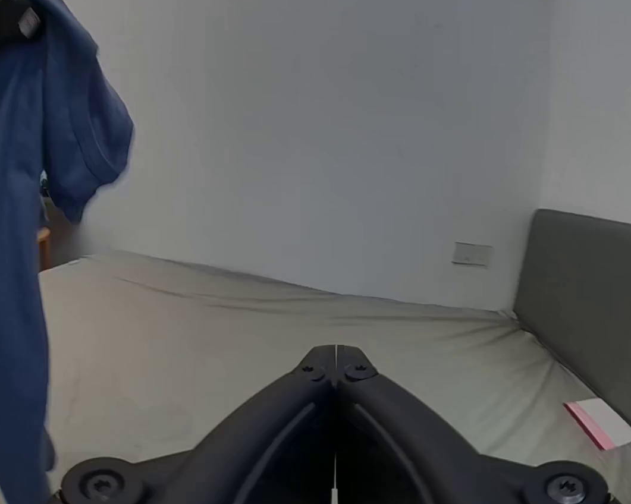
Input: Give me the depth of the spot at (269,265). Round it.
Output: 151 cm
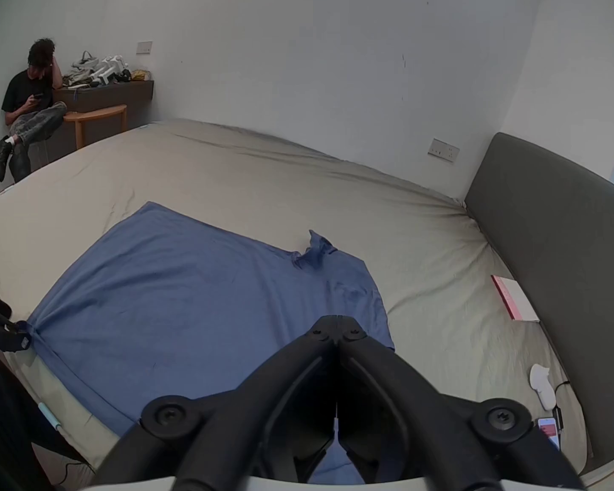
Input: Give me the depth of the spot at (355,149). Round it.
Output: 127 cm
